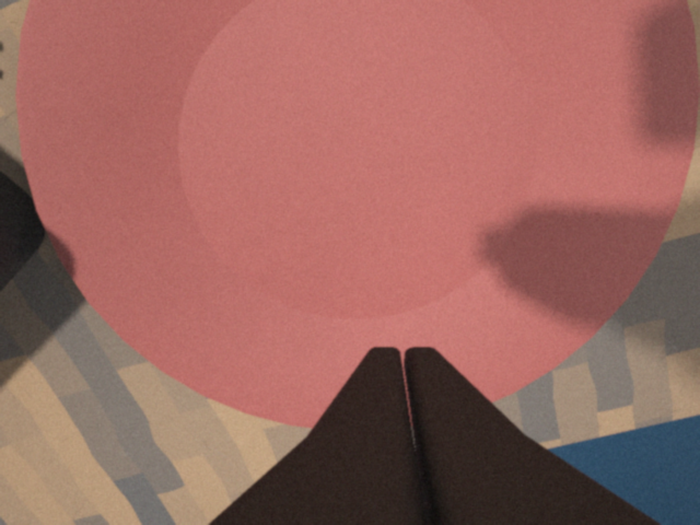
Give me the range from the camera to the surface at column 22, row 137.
198 millimetres

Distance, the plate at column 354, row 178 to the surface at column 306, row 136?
26 millimetres

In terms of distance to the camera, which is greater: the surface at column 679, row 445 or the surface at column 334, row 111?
the surface at column 679, row 445

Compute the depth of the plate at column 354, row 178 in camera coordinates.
222 millimetres

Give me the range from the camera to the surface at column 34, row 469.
299 millimetres

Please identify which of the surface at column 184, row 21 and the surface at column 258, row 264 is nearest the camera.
the surface at column 184, row 21

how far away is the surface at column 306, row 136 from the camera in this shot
215 millimetres

